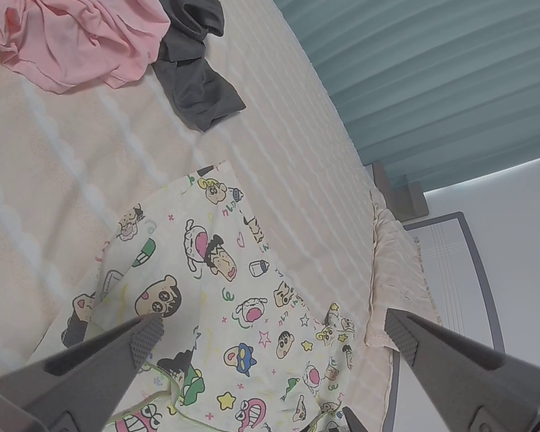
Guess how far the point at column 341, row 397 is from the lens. I'd estimate 39.6cm.
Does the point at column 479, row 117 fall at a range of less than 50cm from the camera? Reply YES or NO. NO
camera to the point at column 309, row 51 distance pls That's 115.4cm.
